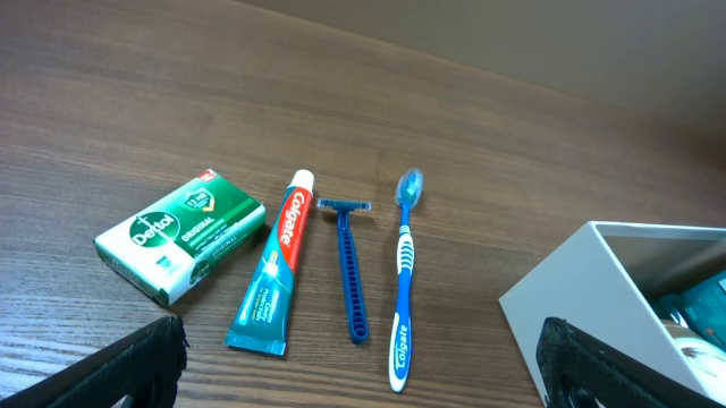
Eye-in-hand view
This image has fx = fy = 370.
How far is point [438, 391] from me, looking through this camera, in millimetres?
231 millimetres.
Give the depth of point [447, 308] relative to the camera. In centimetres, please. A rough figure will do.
27 centimetres.
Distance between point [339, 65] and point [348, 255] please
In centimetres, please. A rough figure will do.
31 centimetres.
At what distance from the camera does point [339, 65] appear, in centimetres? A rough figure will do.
48 centimetres.
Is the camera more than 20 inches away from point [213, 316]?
No.
